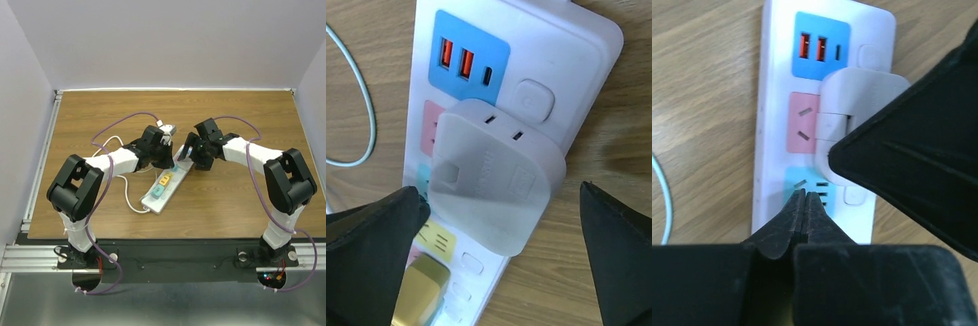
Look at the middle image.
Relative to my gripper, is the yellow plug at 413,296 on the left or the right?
Left.
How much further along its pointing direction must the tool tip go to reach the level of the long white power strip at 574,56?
10 millimetres.
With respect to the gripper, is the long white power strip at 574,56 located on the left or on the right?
Right.
